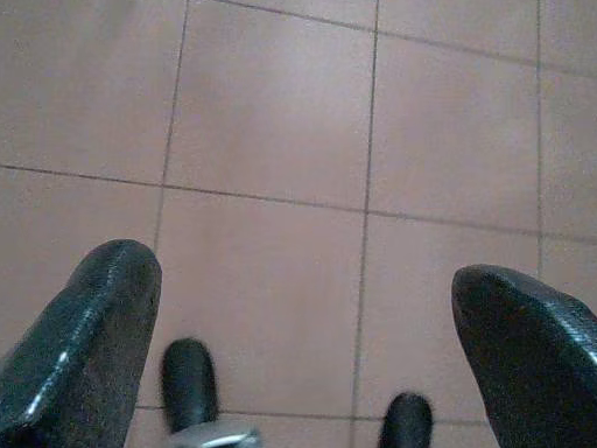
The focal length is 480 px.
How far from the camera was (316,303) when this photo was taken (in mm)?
656

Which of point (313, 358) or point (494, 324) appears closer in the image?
point (494, 324)

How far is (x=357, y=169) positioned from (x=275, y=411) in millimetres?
358

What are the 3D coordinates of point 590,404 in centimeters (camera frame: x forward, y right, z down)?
(6.2, 3.8, 2.3)

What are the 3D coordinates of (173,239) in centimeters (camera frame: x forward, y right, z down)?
(62.7, -16.7, 2.1)

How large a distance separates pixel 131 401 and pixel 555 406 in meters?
0.071

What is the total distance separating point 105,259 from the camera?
0.272ft

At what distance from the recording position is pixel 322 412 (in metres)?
0.632

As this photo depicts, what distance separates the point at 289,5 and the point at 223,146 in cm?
24.5

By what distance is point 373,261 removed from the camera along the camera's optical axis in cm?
68.6

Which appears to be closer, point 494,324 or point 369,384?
point 494,324

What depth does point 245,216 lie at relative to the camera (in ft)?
2.148

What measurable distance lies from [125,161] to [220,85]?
173 millimetres

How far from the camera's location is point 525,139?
782 mm

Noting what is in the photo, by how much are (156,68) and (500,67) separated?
543 millimetres

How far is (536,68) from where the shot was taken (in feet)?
2.651

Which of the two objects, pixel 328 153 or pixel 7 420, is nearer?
pixel 7 420

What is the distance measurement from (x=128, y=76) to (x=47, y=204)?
20.8 centimetres

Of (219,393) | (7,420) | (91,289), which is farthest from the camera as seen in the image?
(219,393)

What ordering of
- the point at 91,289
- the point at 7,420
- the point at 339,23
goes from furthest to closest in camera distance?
the point at 339,23 → the point at 91,289 → the point at 7,420

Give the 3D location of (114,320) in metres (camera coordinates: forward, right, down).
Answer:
(0.071, -0.028, 0.015)

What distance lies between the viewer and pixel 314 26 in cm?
72.9

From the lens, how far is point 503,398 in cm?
8.4
